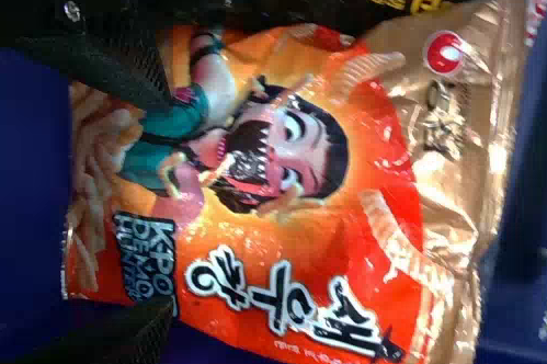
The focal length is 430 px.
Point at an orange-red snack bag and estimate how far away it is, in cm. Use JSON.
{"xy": [310, 200], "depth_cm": 16.7}
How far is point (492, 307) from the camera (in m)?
0.228
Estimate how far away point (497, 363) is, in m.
0.224
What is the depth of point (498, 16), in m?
0.156
